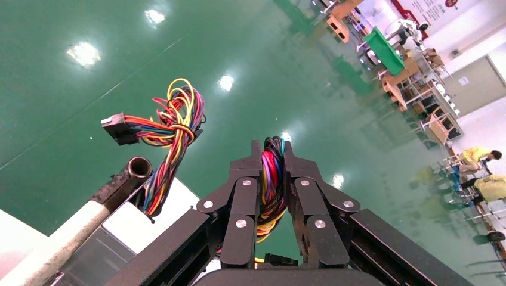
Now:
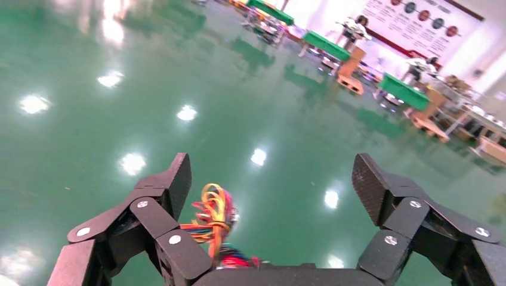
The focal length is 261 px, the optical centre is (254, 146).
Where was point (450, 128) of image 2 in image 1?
[411, 100]
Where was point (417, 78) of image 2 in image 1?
[402, 41]
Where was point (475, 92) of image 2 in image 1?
[445, 70]
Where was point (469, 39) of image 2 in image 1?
[463, 15]
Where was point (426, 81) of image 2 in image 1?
[408, 48]
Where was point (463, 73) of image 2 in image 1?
[443, 49]
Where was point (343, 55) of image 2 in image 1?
out of view
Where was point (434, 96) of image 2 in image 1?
[409, 65]
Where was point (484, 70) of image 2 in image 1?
[462, 51]
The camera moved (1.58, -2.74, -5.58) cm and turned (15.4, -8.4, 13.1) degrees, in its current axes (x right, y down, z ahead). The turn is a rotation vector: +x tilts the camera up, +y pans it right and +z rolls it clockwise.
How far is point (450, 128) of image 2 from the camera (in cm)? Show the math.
In image 1: (411, 100)
Lens distortion: small
Corrected for the turn = (411, 100) rotated by (-15.4, 8.4, -13.1) degrees = (454, 128)
Parallax in x = 454 − 450 = 4 px, too small to triangulate
Depth ≈ 507.0 cm
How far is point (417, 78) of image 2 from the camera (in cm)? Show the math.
In image 1: (402, 41)
Lens distortion: small
Corrected for the turn = (402, 41) rotated by (-15.4, 8.4, -13.1) degrees = (420, 76)
Parallax in x = 420 − 417 = 3 px, too small to triangulate
Depth ≈ 505.0 cm
